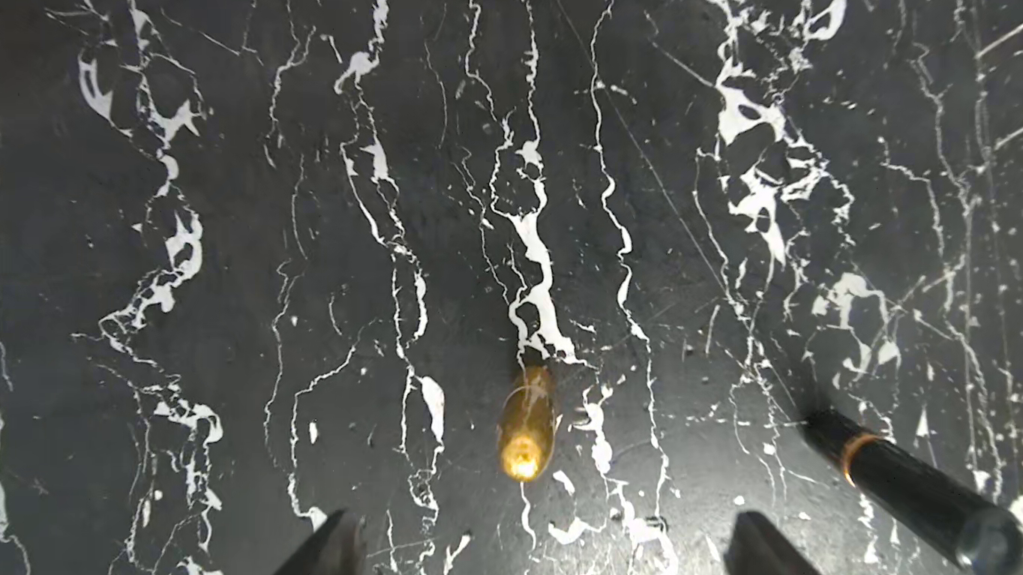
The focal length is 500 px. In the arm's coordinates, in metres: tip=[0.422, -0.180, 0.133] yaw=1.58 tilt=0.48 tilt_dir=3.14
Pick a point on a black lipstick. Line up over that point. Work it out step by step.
Black lipstick: at (915, 495)
Where the gripper would land: (550, 434)
Error right in the image ~ 0.112 m
Error up in the image ~ -0.018 m
Image right, in the arm's axes = (cos(yaw), sin(yaw)) = (cos(1.58), sin(1.58)) = (-0.009, 1.000)
Image up, in the arm's axes = (-sin(yaw), cos(yaw)) = (-1.000, -0.009)
Move = error right * image right + error up * image up = 0.112 * (-0.009, 1.000) + (-0.018) * (-1.000, -0.009) = (0.017, 0.112) m
New position = tip + move = (0.422, -0.180) + (0.017, 0.112) = (0.439, -0.068) m
Distance to move = sqrt(0.017**2 + 0.112**2) = 0.113 m
Lined up to begin with (within 0.02 m)? 0.113 >= 0.02, so no
